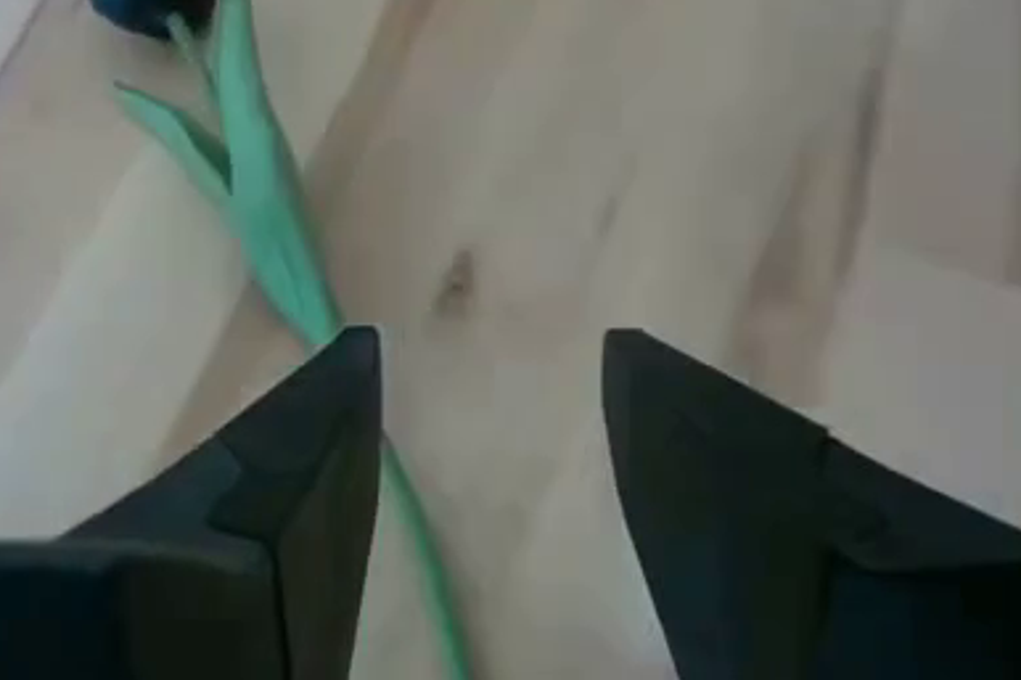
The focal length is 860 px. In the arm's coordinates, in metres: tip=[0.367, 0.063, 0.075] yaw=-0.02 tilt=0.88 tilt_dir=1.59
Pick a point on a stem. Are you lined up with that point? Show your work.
Stem: at (273, 234)
Going straight down, the gripper lands at: (489, 498)
Gap right in the picture ≈ -0.049 m
Gap up in the picture ≈ 0.059 m
Picture right, in the arm's axes = (cos(yaw), sin(yaw)) = (cos(-0.02), sin(-0.02)) = (1.000, -0.020)
Picture up, in the arm's axes = (-sin(yaw), cos(yaw)) = (0.020, 1.000)
Move = gap right × picture right + gap up × picture up = -0.049 × (1.000, -0.020) + 0.059 × (0.020, 1.000) = (-0.048, 0.060) m
Target = tip + move = (0.367, 0.063) + (-0.048, 0.060) = (0.319, 0.123) m
Length of the move = √((-0.048)² + 0.060²) = 0.077 m
Lined up (within 0.02 m)? 0.077 ≥ 0.02, so no
